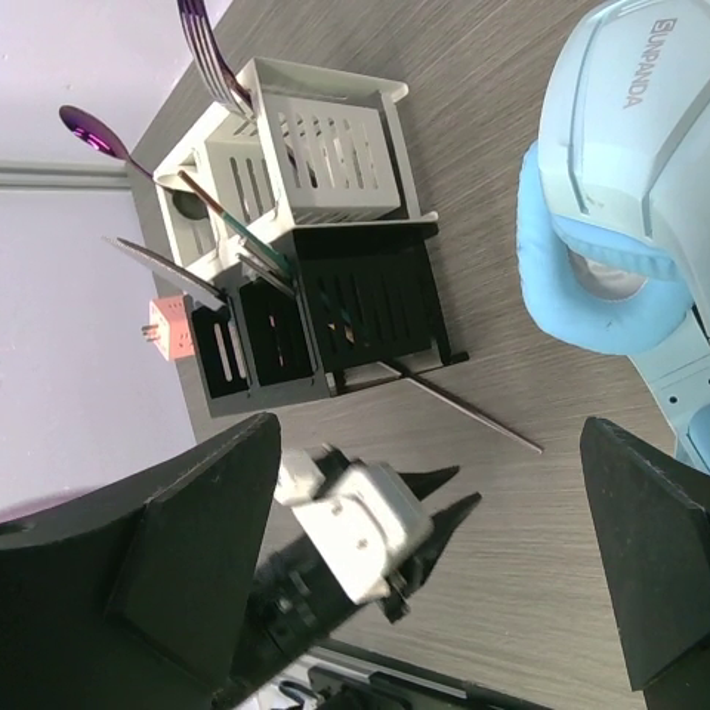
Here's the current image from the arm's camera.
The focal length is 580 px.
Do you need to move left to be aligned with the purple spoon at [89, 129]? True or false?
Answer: true
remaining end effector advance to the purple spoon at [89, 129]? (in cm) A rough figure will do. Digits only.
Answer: 34
